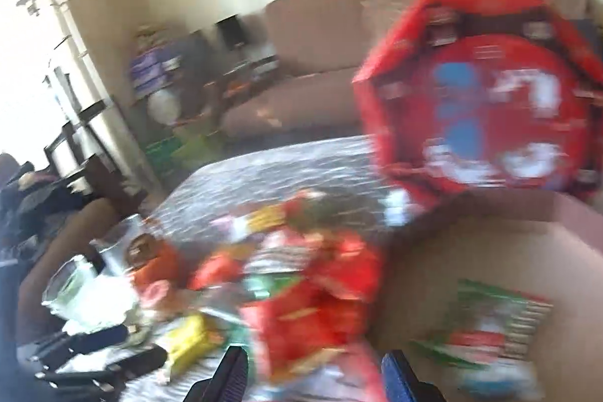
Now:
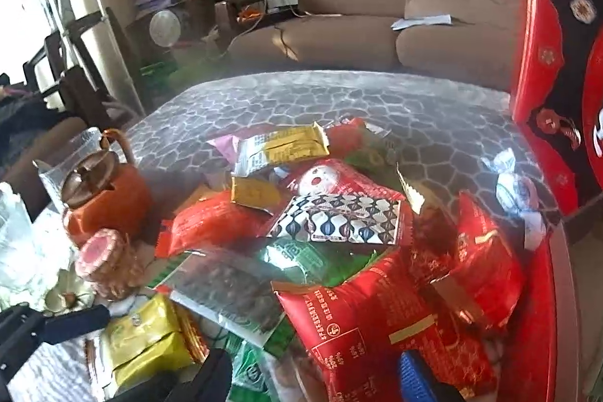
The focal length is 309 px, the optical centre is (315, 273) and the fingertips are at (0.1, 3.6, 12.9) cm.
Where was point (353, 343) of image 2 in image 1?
[280, 323]
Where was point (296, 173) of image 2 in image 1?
[265, 237]
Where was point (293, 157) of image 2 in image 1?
[265, 226]
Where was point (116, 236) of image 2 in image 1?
[168, 283]
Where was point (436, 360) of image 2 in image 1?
[320, 323]
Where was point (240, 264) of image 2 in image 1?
[235, 289]
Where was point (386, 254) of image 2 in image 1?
[299, 273]
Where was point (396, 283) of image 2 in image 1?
[302, 289]
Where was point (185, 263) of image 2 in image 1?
[208, 293]
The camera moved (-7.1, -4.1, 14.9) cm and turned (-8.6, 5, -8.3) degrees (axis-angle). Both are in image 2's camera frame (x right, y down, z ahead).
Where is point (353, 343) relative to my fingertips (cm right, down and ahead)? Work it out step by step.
Same point in image 1: (280, 323)
Lens distortion: small
Corrected for the turn = (280, 323) rotated by (8.6, -5, 8.3) degrees = (249, 269)
Shift in x = 249 - 353 = -104 px
Pixels from centre = 249 - 315 = -66 px
Depth = (focal length × move right - pixels from centre × move ahead) / shift = (309 × (-7.1) - (-66) × 14.9) / (-104) = (-2193.9 - (-983.4)) / (-104) = -1210.5 / (-104) = 11.6 cm
Right of the camera = (x - centre x) × depth / focal length = (353 - 315) × 11.6 / 309 = 1.4 cm
Down from the camera = (y - centre y) × depth / focal length = (343 - 273) × 11.6 / 309 = 2.6 cm
From the fingertips = (right, down, depth) - fingertips = (1.4, 2.6, 11.6) - (0.1, 3.6, 12.9) = (1.3, -1.0, -1.3) cm
If I closed now, would that point be between the fingertips? maybe
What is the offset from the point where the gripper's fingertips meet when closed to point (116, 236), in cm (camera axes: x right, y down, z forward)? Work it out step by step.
Same point in image 1: (168, 283)
Lens distortion: too large to triangulate
Depth by eye ≈ 18.9 cm
Right of the camera ≈ -14.4 cm
Down from the camera ≈ -2.7 cm
From the fingertips = (right, down, depth) - fingertips = (-14.4, -2.7, 18.9) - (0.1, 3.6, 12.9) = (-14.5, -6.3, 6.0) cm
If I closed now, would that point be between the fingertips? no
